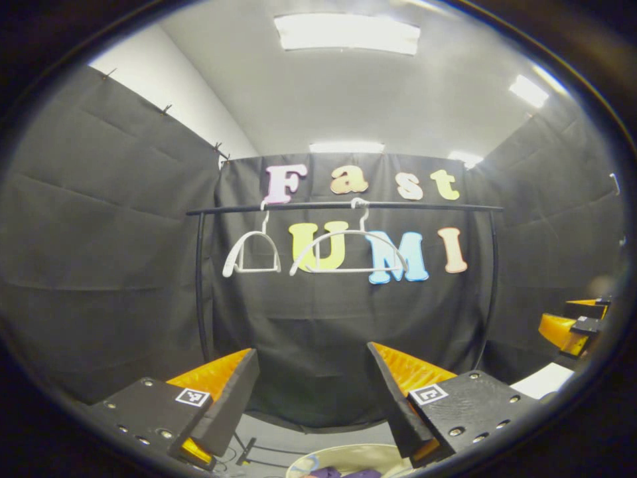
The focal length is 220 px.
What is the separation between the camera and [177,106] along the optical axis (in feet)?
3.583

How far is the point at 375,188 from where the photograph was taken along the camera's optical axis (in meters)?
1.256

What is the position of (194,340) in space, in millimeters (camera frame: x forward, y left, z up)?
(963, 718, -683)

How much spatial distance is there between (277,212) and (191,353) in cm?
112.8

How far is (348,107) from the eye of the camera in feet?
6.671

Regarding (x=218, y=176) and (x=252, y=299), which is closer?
(x=252, y=299)

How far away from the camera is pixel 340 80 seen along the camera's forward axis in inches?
63.32

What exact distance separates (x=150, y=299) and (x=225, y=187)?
97.9 centimetres

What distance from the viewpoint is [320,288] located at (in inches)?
40.07

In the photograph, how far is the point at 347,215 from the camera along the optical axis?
1205mm

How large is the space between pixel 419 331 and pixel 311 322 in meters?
0.534

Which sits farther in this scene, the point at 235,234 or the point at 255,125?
the point at 255,125

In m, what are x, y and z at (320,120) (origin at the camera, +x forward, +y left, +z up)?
(2.312, -0.047, 1.705)

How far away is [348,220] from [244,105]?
209.6cm

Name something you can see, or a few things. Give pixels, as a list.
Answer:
- purple clothes [367,475]
- black rail [336,206]

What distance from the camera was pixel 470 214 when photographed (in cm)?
106.3

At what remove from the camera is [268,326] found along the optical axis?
96.4 cm
